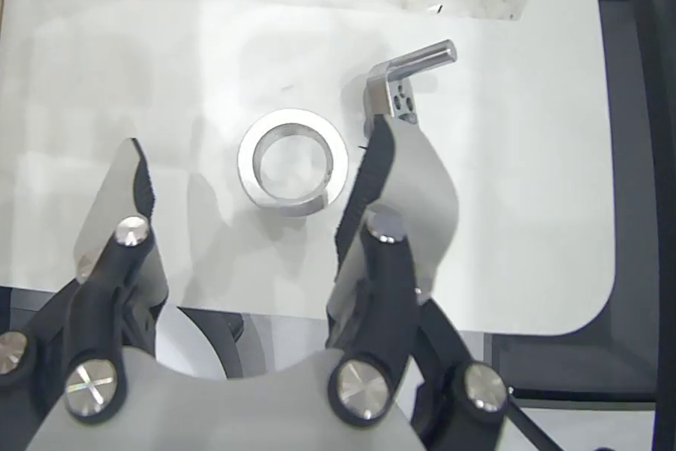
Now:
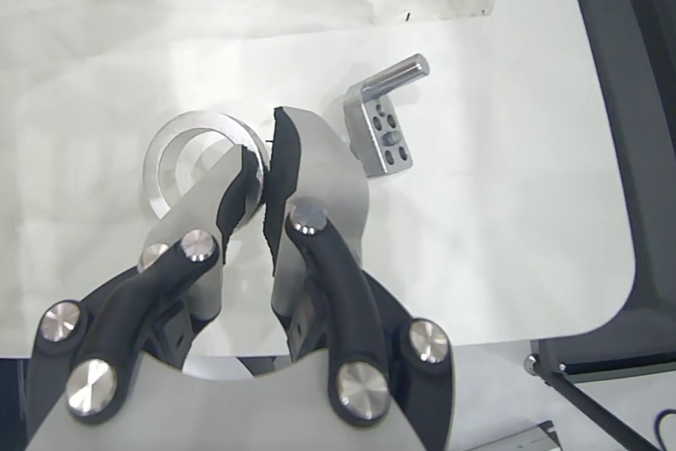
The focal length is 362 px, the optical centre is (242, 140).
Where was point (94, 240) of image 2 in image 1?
[95, 178]
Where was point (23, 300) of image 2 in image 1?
[14, 230]
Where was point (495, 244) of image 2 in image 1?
[487, 239]
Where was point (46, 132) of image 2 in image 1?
[62, 65]
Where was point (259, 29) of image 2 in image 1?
out of view
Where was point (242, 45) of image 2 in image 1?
[274, 10]
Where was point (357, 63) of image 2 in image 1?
[384, 46]
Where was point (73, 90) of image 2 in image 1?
[96, 28]
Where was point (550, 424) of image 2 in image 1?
hidden
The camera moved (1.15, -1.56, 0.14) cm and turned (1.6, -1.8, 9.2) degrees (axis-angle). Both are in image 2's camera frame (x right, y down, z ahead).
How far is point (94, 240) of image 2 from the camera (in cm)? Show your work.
In image 1: (95, 178)
Lens distortion: small
With the camera's turn undone = (95, 178) rotated by (-1.6, 1.8, -9.2) degrees = (116, 210)
Parallax in y = 210 − 240 = -30 px
Pixels from centre = 210 − 140 = 70 px
Depth = (focal length × move down − pixels from centre × move ahead) ÷ parallax = (362 × (-1.56) − 70 × 0.14) ÷ (-30) = (-564.72 − 9.8) ÷ (-30) = -574.52 ÷ (-30) = 19.2 cm
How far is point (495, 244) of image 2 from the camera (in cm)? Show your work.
In image 1: (487, 239)
Lens distortion: too large to triangulate
Depth ≈ 15.3 cm
